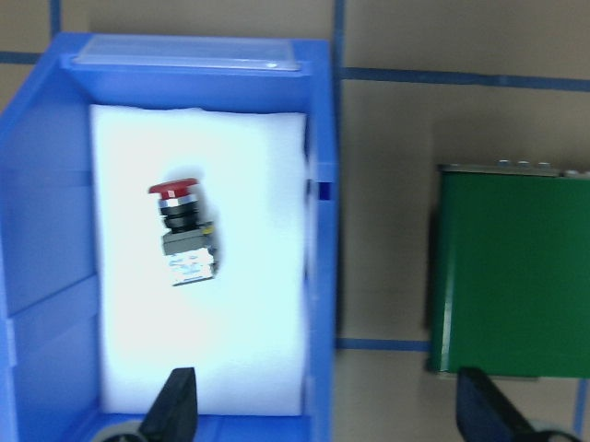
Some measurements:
Which one is less deep in the scene, the spot at pixel (422, 283) or the spot at pixel (549, 173)?
=> That's the spot at pixel (549, 173).
Estimate how far the spot at pixel (430, 35) lies from the spot at pixel (206, 284) in the physical scene.
=> Somewhere around 11.0 in.
is the spot at pixel (206, 284) nearer to camera compared to the spot at pixel (536, 205)
Return a boolean.
=> false
I'd like the distance from the camera to the spot at pixel (568, 125).
=> Somewhere near 14.4 in.
